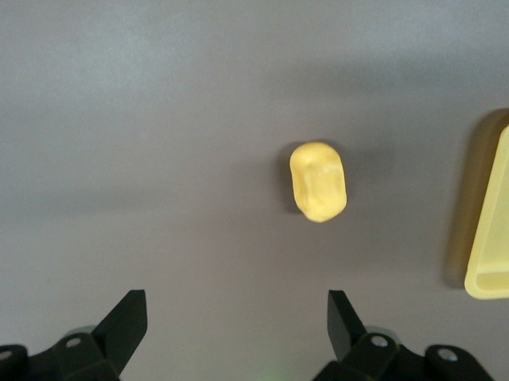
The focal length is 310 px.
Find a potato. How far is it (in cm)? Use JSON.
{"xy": [318, 181], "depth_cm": 30.8}
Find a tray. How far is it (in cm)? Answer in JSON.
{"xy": [487, 239], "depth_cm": 39.8}
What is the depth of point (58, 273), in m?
0.40
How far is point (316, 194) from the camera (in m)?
0.31
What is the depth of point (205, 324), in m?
0.44
